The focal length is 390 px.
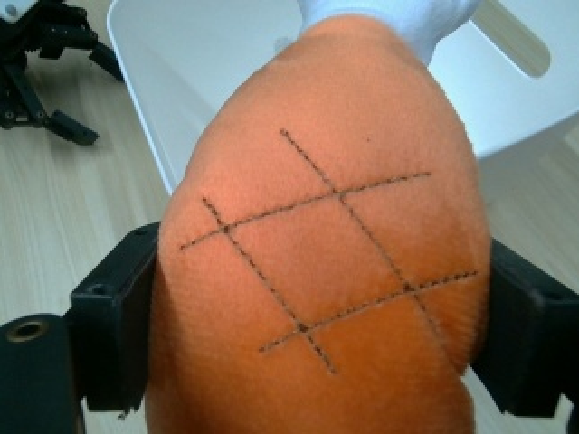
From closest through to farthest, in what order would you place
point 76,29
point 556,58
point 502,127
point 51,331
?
point 51,331 → point 556,58 → point 502,127 → point 76,29

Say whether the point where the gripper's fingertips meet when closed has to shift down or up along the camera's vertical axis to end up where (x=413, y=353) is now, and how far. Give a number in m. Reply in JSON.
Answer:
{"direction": "down", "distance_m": 0.017}

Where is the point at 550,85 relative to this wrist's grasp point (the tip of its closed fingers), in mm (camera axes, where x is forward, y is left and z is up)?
(154, -169, 93)

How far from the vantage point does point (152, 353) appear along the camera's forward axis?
0.077m

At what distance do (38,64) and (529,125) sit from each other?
1.509 ft

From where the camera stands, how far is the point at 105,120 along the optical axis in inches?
14.54

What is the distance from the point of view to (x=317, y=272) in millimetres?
67

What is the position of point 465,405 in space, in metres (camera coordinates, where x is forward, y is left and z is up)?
(0.074, -0.032, -0.035)

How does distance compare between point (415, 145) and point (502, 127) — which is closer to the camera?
point (415, 145)

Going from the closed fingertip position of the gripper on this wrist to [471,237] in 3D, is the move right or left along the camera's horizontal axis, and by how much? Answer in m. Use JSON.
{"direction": "right", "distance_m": 0.031}

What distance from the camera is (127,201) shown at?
331 mm

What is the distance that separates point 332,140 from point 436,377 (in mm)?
45

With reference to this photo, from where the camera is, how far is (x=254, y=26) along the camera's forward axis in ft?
1.003

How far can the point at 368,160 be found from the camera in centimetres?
6.8

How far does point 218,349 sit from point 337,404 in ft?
0.073

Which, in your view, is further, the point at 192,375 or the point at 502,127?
the point at 502,127

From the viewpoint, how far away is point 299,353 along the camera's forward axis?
67mm

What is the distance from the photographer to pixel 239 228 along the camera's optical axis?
6.7 cm

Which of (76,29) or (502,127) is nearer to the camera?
(502,127)

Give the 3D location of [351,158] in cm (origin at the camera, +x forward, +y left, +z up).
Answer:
(6.8, -1.1, 1.0)

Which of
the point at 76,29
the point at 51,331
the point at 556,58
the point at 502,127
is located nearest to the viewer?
the point at 51,331

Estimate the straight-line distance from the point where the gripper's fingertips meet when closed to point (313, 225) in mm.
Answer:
46

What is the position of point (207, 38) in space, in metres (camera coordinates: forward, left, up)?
(0.288, 0.061, 0.132)

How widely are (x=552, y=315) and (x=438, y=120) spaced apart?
0.039m

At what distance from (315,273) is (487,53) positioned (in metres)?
0.308

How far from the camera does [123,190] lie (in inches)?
13.23

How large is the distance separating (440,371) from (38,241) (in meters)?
0.337
